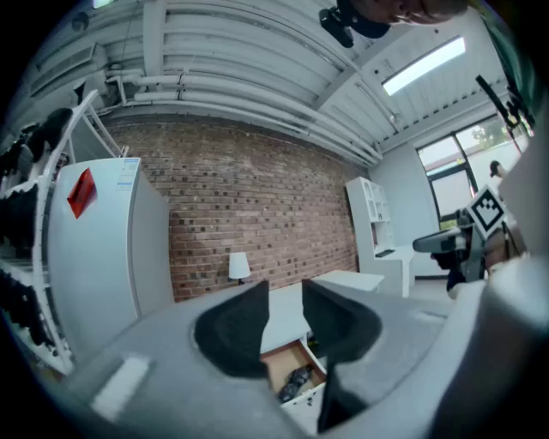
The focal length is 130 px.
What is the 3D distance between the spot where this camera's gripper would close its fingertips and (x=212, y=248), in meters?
0.98

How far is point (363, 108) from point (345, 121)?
0.36 m

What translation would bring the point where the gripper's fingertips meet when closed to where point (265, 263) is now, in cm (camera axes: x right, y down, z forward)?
(-14.6, 36.1, 97.4)

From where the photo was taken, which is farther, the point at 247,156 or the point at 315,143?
the point at 315,143

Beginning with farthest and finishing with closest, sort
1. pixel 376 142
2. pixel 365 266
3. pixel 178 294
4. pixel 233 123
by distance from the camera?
pixel 376 142 > pixel 365 266 > pixel 233 123 > pixel 178 294

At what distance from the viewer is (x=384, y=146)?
2.12m

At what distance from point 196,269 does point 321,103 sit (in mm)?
2138

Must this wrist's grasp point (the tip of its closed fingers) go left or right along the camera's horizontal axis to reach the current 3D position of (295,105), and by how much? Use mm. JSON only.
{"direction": "right", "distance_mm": 140}

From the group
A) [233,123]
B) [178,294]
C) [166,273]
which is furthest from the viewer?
[233,123]

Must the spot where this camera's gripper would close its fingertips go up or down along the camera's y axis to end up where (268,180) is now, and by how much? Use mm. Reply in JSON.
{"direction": "up", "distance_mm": 414}

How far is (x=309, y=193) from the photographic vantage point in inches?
58.62

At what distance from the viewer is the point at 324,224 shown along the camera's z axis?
151.4 centimetres

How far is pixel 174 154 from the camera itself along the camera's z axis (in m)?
0.87

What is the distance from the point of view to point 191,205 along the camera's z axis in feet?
2.93

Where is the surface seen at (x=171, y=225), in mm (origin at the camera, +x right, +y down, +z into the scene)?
(-817, 65, 797)

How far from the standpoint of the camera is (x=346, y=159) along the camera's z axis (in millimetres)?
2128

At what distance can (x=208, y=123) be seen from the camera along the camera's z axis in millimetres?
1069

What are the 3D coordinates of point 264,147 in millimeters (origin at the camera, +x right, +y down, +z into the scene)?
(-186, -771, 1328)

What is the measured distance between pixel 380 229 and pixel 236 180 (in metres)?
2.33

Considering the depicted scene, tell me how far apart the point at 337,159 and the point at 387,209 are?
1.33 metres

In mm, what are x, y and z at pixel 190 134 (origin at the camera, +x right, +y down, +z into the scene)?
(-866, -789, 966)

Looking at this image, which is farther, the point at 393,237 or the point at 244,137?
the point at 393,237

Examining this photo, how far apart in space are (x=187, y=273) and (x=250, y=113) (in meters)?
1.57

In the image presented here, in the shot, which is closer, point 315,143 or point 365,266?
point 365,266

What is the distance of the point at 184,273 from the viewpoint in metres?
0.77

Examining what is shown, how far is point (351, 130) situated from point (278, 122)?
1.49 metres

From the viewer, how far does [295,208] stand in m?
1.35
